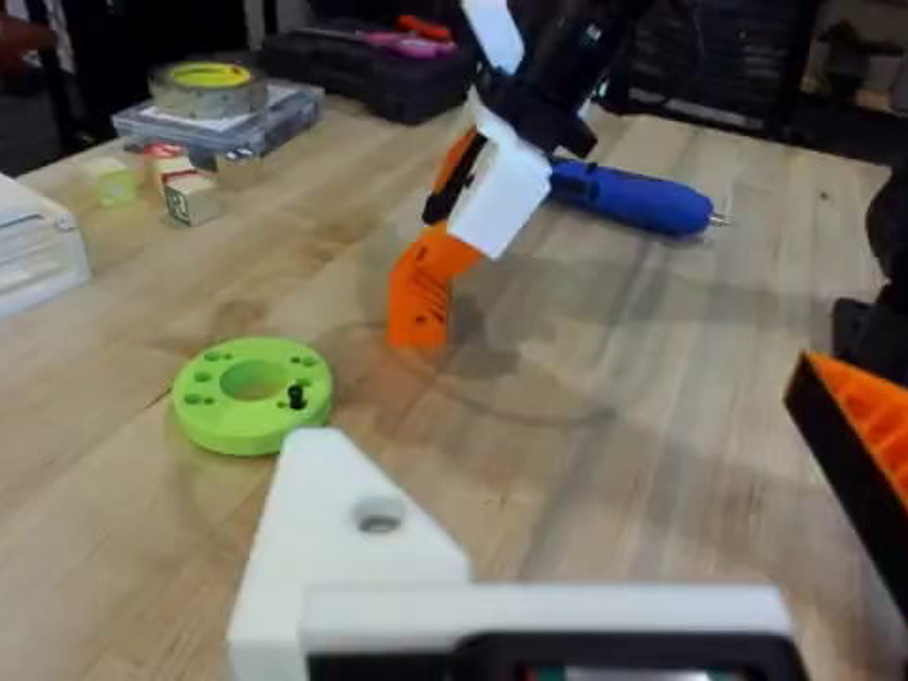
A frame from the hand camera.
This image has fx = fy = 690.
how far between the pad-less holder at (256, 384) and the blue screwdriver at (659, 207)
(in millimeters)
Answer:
Around 391 millimeters, point to point.
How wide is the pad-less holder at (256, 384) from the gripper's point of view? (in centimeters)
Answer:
I'd say 8.7 centimeters.
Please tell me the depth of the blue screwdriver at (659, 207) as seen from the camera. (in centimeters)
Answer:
62.2 centimeters from the camera.
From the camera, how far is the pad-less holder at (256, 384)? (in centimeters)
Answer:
The pad-less holder at (256, 384) sits about 42.0 centimeters away.
